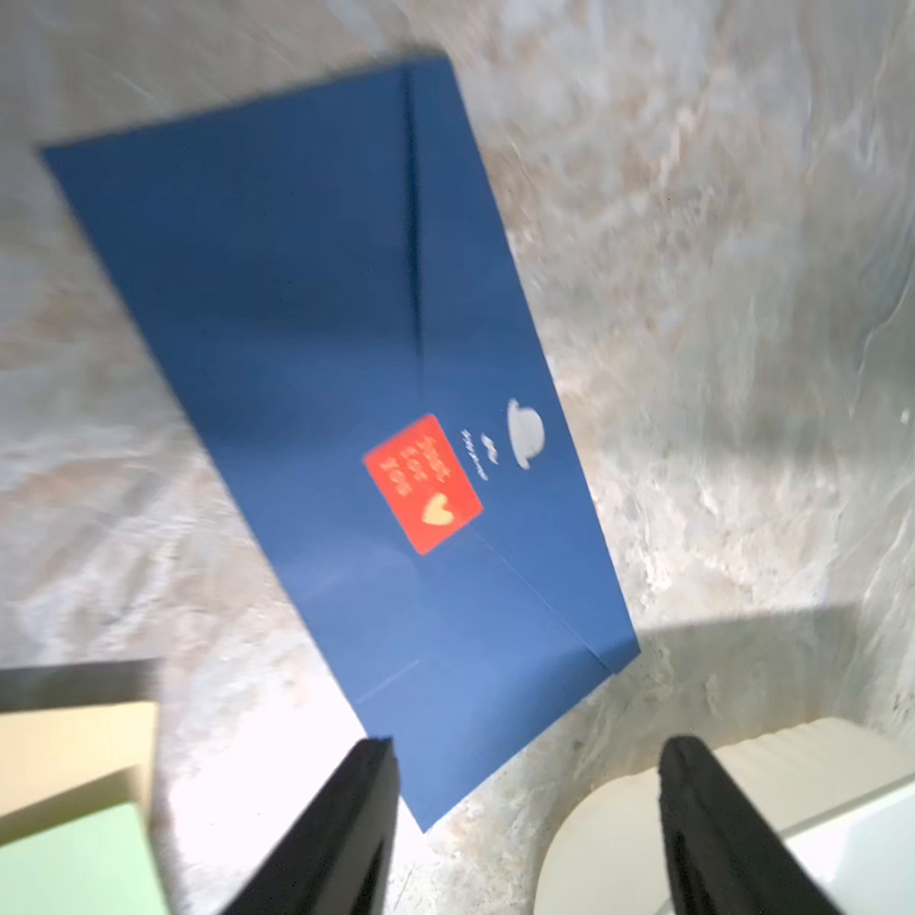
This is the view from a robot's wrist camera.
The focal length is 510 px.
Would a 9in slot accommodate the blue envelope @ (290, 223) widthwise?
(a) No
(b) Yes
(b) Yes
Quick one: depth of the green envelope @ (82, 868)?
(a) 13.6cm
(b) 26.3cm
(a) 13.6cm
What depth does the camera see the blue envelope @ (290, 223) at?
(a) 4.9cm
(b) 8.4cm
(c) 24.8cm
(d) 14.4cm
(d) 14.4cm
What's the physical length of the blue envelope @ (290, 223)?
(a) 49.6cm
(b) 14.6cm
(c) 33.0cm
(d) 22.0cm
(d) 22.0cm
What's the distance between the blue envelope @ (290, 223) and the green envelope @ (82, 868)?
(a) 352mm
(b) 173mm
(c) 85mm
(b) 173mm
